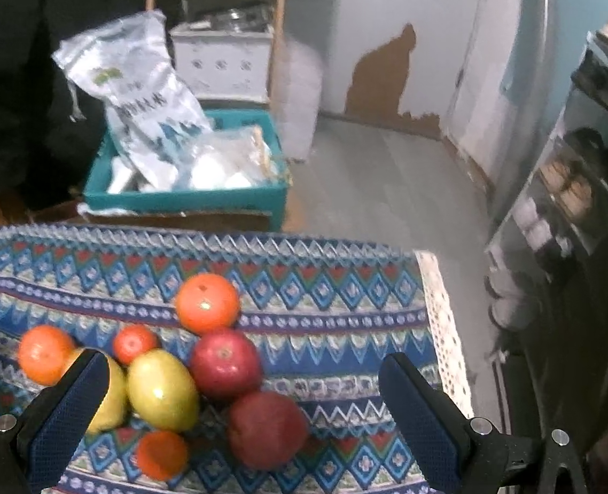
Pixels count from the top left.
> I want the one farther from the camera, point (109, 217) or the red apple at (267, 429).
point (109, 217)
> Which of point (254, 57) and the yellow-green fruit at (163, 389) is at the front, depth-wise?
the yellow-green fruit at (163, 389)
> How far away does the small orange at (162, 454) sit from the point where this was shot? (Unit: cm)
about 20.9 cm
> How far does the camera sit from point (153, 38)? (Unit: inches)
about 19.2 in
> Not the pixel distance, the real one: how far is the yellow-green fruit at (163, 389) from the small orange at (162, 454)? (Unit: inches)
about 2.2 in
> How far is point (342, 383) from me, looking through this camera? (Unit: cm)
about 32.3 cm
